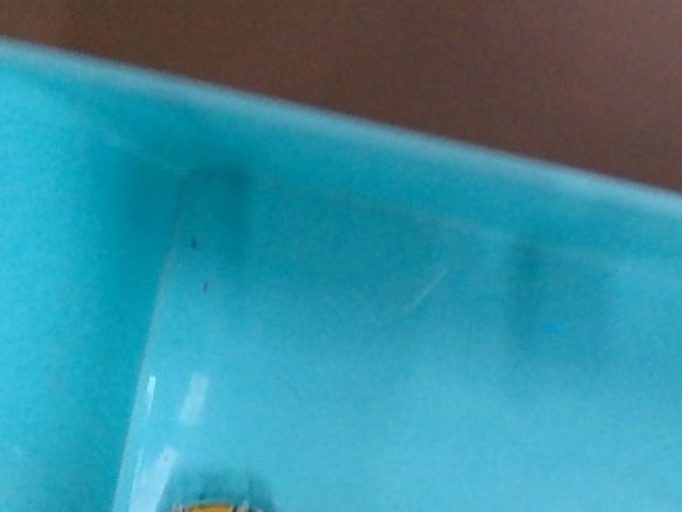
Query: From where this photo was taken, how far away is the spot at 583,125, in centimeters?
Result: 25.5
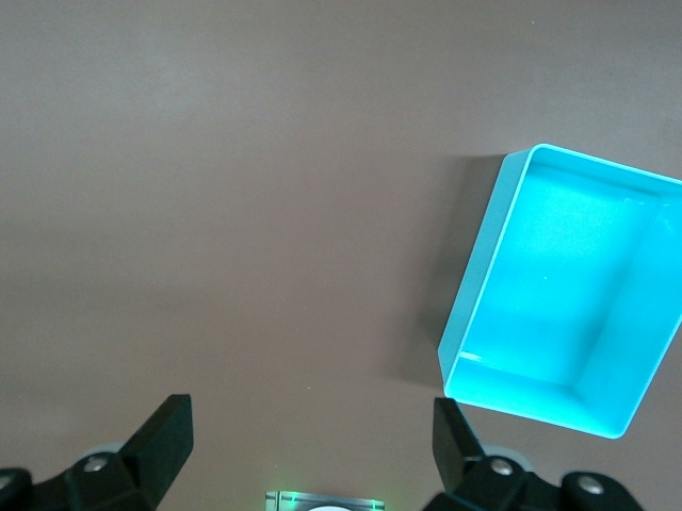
Query: From where this photo was taken, how far away is the spot at 35,333, in centimeters?
Result: 61.0
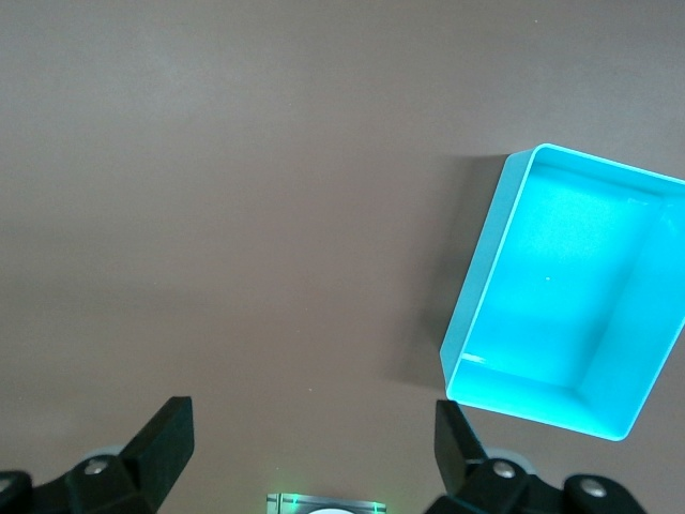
Query: From where this photo was taken, how far away is the spot at 468,196, in centimeters?
Result: 54.7
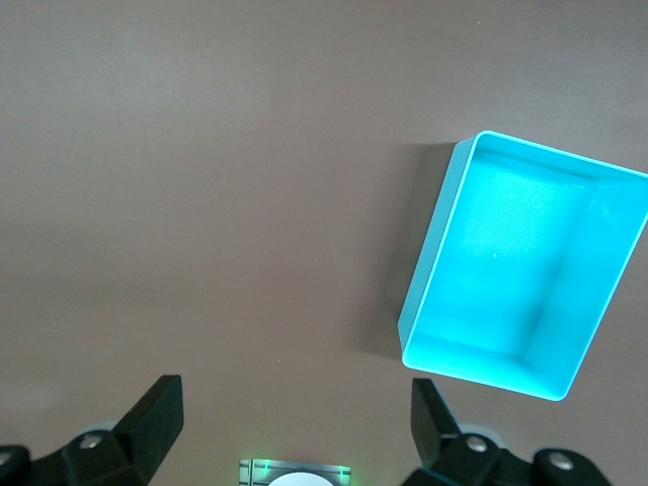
Query: From where this photo was taken, how far away is the spot at 68,19, in centimeters?
Result: 52.1
